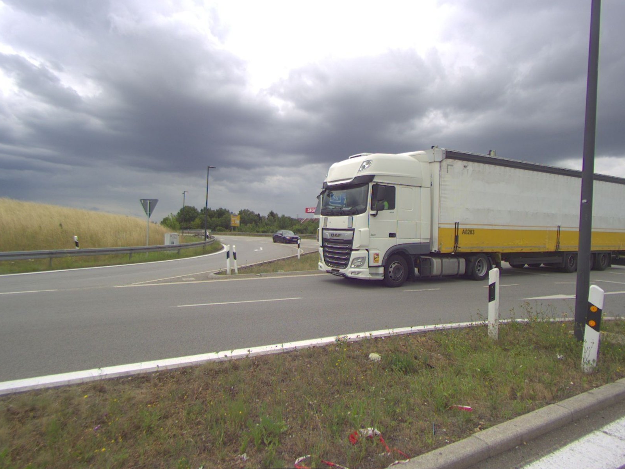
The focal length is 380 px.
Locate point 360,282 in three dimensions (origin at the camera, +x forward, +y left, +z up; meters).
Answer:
(11.61, -1.43, -1.39)

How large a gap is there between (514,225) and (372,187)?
20.4 feet

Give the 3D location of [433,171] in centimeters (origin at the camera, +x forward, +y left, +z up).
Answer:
(1216, -374, 188)

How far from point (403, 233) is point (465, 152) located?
3.50m

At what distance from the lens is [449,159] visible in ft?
40.5

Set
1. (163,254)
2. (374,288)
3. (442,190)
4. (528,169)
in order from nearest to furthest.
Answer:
(374,288)
(442,190)
(528,169)
(163,254)

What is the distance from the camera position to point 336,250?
41.1ft

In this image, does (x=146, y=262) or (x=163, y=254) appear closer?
(x=146, y=262)

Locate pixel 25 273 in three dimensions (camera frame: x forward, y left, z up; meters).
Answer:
(12.77, 9.93, -1.29)

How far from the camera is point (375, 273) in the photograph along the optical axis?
11.2m

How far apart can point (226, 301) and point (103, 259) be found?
40.0 feet

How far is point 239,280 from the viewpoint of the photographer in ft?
38.3

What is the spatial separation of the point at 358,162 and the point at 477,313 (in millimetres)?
6030

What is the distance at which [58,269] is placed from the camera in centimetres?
1392

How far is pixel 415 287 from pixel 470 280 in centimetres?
263

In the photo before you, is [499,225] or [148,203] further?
[148,203]

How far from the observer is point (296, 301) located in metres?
8.20

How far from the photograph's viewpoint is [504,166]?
1384 centimetres

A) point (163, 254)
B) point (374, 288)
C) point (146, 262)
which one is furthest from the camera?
point (163, 254)

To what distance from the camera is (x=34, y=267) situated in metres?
14.4

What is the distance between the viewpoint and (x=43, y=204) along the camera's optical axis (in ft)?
108

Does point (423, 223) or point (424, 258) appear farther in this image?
point (424, 258)

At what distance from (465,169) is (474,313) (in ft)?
21.7
